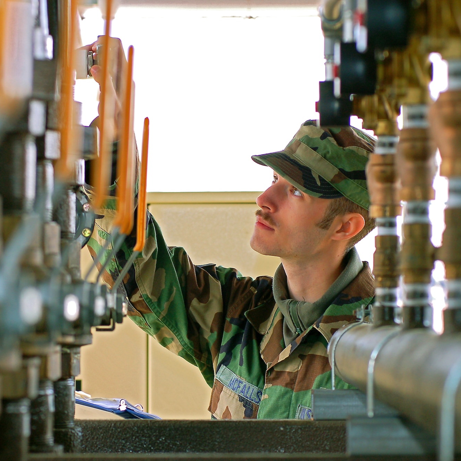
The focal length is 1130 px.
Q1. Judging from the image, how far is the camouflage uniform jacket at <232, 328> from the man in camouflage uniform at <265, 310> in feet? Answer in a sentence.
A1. distance from the camouflage uniform jacket at <232, 328> to the man in camouflage uniform at <265, 310> is roughly 0.3 ft

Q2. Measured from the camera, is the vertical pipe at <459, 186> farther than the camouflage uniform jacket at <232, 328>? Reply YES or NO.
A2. NO

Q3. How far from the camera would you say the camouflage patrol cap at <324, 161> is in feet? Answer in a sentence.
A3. The camera sees the camouflage patrol cap at <324, 161> at a depth of 7.6 ft.

